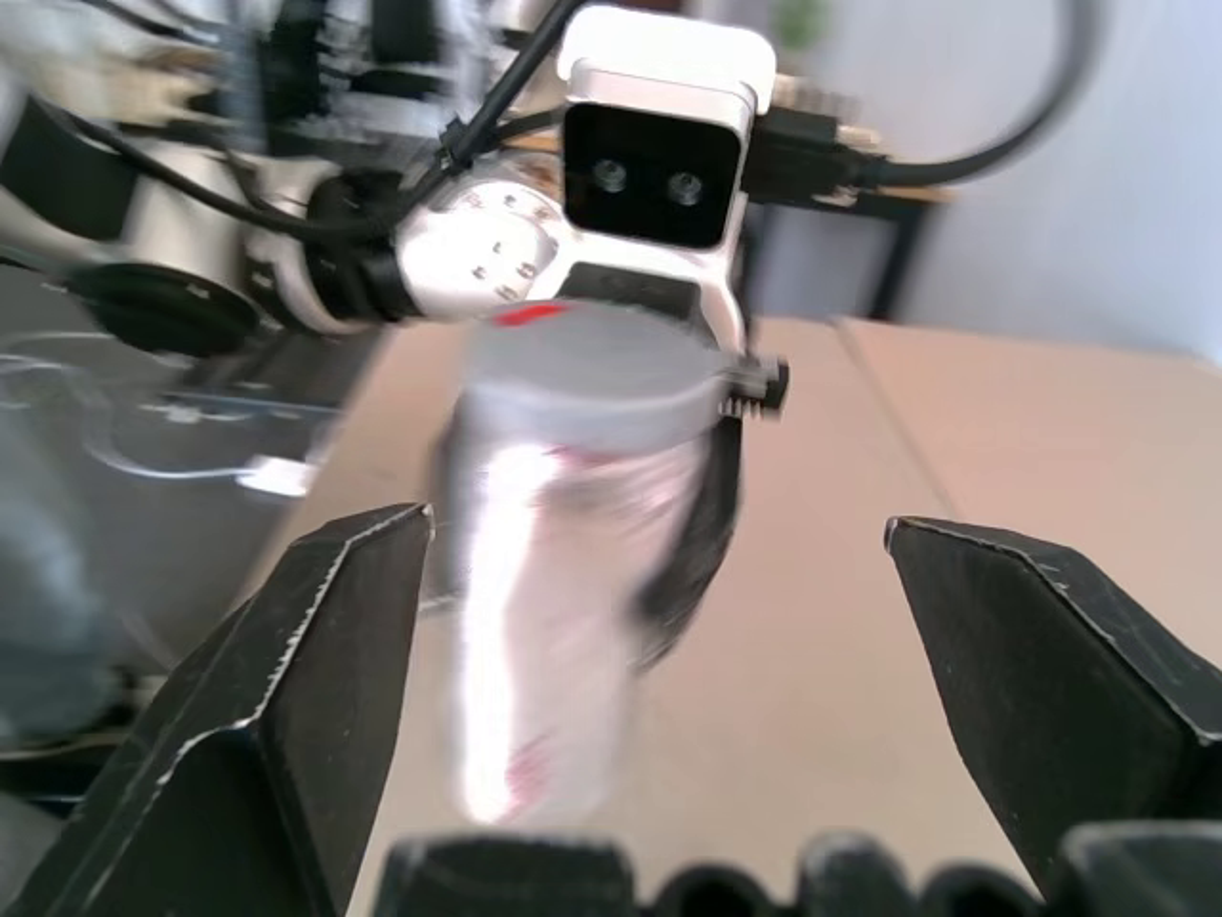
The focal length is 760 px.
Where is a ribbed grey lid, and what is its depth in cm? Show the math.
Location: (596, 377)
Edges: (471, 351), (720, 401)
Apparent span = √((720 − 471)² + (401 − 351)²) = 254 px
Real span ≈ 4.4 cm
Depth = focal length × real span ÷ apparent span = 760 × 4.4 ÷ 254 = 13.2 cm
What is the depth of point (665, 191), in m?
0.18
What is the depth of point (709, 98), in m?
0.16
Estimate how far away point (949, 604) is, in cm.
9.0
